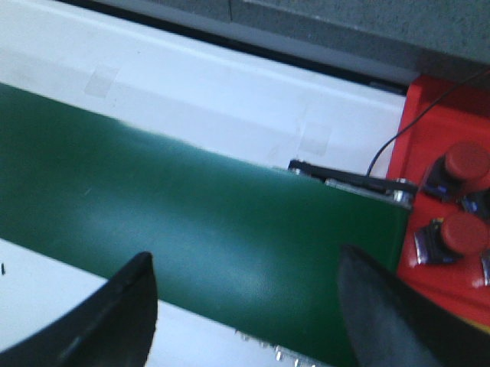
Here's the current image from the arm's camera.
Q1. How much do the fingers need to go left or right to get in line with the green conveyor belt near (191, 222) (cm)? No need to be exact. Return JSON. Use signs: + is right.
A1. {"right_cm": -5}

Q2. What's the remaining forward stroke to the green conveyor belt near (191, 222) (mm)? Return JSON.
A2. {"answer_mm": 203}

